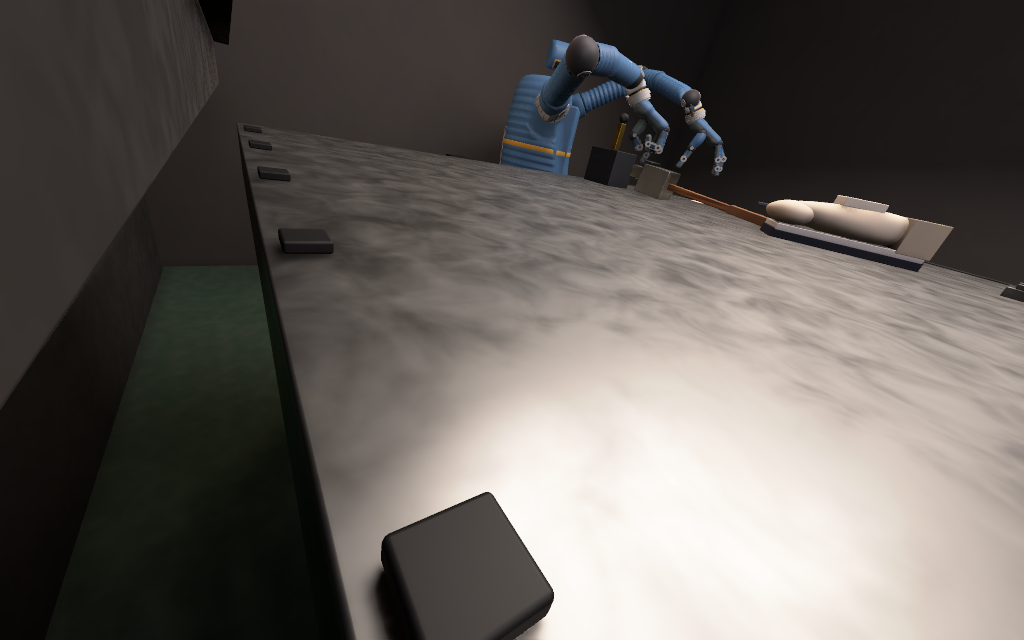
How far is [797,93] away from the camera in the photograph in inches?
101.35

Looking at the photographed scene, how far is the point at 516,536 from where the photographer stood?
90 mm

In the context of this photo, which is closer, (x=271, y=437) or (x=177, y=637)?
(x=177, y=637)

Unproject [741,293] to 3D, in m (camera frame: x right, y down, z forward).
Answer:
(0.232, -0.027, 0.372)

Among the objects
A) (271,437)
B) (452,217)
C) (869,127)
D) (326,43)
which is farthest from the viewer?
(869,127)

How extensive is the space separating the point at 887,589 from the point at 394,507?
0.477 feet

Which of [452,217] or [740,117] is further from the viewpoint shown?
[740,117]

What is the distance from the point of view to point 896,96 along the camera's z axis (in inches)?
86.37

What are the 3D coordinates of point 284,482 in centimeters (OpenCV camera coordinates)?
(-57.3, 40.9, 92.6)

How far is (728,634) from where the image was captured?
8.9 centimetres

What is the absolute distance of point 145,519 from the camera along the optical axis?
2.596ft

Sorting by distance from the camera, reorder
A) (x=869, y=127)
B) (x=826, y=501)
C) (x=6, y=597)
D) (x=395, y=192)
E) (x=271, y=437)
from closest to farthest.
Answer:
1. (x=826, y=501)
2. (x=395, y=192)
3. (x=6, y=597)
4. (x=271, y=437)
5. (x=869, y=127)

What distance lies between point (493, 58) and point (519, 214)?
6.994 feet

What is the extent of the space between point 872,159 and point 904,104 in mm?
304

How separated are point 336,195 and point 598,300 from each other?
317mm

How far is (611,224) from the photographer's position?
0.60m

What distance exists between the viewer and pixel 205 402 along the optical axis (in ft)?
3.61

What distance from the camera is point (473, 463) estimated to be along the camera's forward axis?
119mm

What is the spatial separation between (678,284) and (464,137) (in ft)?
7.37

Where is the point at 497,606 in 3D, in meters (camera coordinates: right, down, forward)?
(-0.003, 0.059, 0.076)

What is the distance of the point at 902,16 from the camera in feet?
7.03

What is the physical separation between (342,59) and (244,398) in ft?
5.34

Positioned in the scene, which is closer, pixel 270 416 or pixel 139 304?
pixel 270 416
